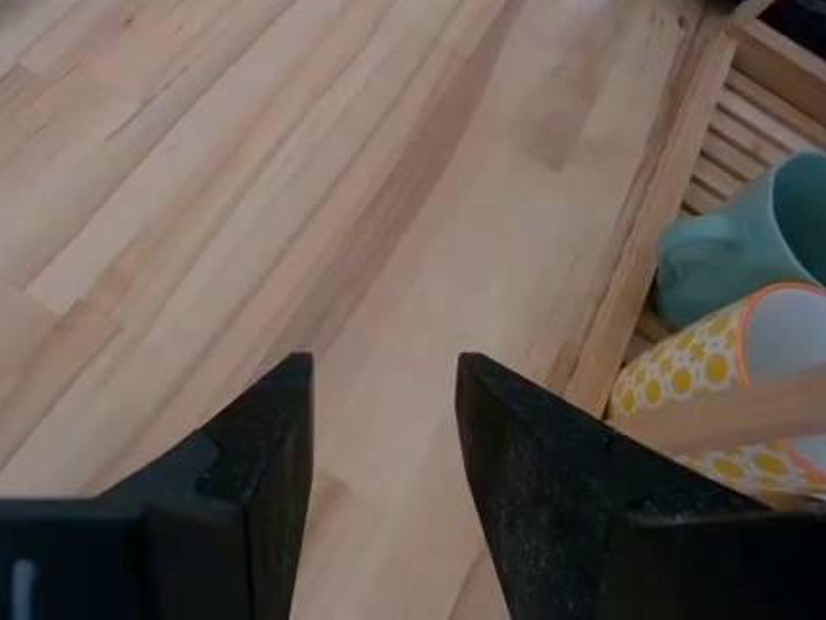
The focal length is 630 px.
Which of left or right would make the claim 'the handle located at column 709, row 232 isn't on the gripper's ___' the truth, judging by the camera view?
left

Would the handle survive a crop that discards the right half of the image?
no

If you cut the picture in two and binned the half with the mug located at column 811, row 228, which half, right or left, did you bin?
right

